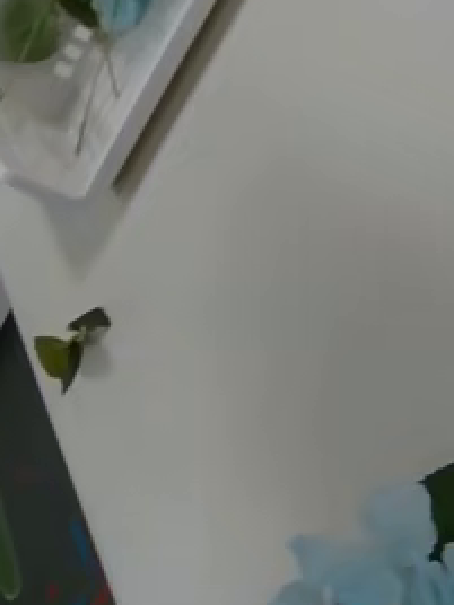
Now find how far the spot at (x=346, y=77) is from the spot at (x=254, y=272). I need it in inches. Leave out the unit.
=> 6.2
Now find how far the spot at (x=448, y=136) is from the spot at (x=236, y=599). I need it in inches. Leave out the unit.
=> 12.4
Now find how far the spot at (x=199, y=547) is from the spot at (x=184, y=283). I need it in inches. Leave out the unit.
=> 8.5
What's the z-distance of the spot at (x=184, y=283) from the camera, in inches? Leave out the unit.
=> 29.1
